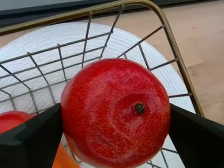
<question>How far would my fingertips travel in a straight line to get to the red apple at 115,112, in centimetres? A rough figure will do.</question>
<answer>3 cm away.</answer>
